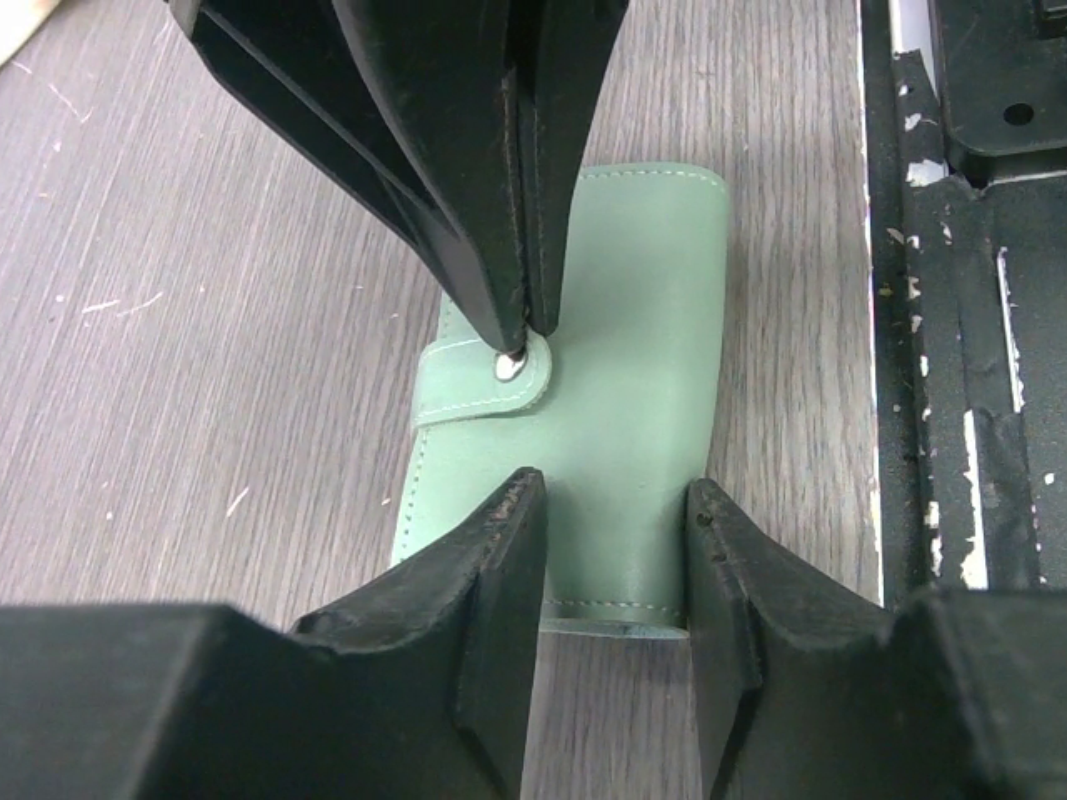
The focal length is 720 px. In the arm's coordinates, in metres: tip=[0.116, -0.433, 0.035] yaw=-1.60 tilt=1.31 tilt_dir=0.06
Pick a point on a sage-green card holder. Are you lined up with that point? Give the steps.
Sage-green card holder: pixel (597, 417)
Where the gripper would land if it went straight down: (612, 490)
Error right in the image ~ -0.001 m
Error up in the image ~ 0.014 m
Image right, in the arm's axes = (cos(yaw), sin(yaw)) = (cos(-1.60), sin(-1.60)) = (-0.029, -1.000)
Image up, in the arm's axes = (-sin(yaw), cos(yaw)) = (1.000, -0.029)
Move = error right * image right + error up * image up = -0.001 * (-0.029, -1.000) + 0.014 * (1.000, -0.029) = (0.014, 0.001) m
Goal = tip + move = (0.116, -0.433) + (0.014, 0.001) = (0.130, -0.432) m
Length of the move = sqrt(0.014**2 + 0.001**2) = 0.014 m
Lined up (within 0.02 m)? 0.014 < 0.02, so yes
